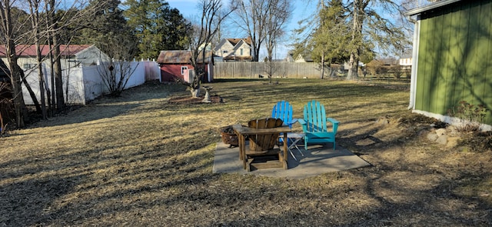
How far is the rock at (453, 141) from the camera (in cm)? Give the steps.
Edge pixels: (446, 146), (460, 137)
Actual size ≈ 29.2 cm
Size in the image = √((460 − 446)² + (146 − 137)²) = 17 px
Focal length ≈ 320 px
Distance from the camera = focal length × actual size ÷ size in the image = 320 × 29.2 ÷ 17 = 549.6 cm
